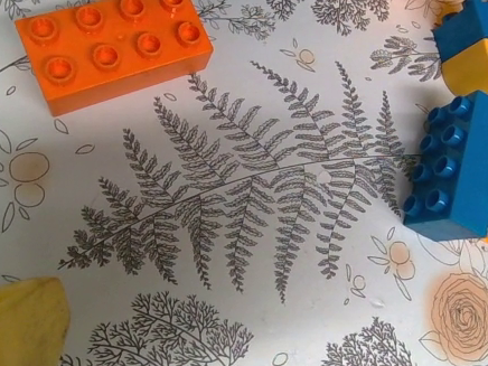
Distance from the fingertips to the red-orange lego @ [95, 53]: 107 mm.
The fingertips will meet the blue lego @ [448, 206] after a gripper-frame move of 68 mm to the right, 31 mm down and 77 mm forward.
